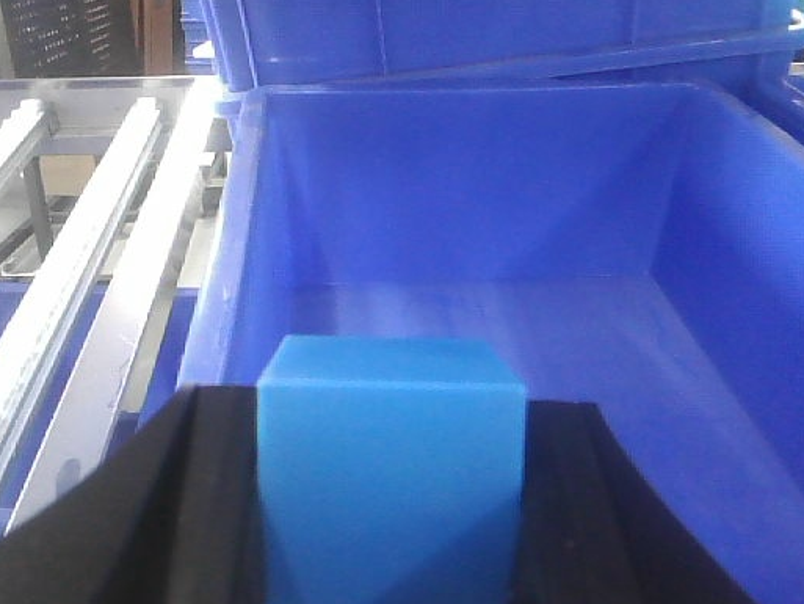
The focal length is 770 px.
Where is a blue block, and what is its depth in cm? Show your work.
Pixel: (394, 438)
Edges: (260, 484), (519, 484)
Size in the image = 519 − 260 = 259 px
True size ≈ 3.3 cm
Depth = focal length × true size ÷ size in the image = 770 × 3.3 ÷ 259 = 9.8 cm
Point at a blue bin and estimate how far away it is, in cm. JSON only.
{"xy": [665, 265], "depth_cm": 64.2}
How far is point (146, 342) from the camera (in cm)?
57.8
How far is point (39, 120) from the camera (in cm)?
98.8
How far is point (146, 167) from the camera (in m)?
0.930
